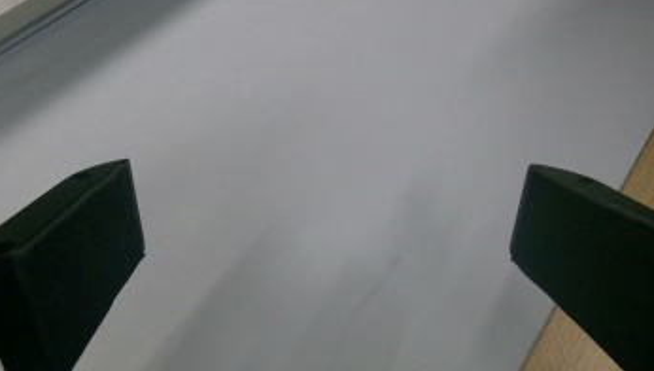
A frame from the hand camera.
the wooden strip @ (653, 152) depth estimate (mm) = 177
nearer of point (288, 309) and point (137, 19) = point (288, 309)
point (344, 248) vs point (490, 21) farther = point (490, 21)
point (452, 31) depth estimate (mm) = 191
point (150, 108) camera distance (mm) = 163
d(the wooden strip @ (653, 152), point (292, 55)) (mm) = 155
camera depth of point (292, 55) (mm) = 181
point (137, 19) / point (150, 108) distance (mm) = 58
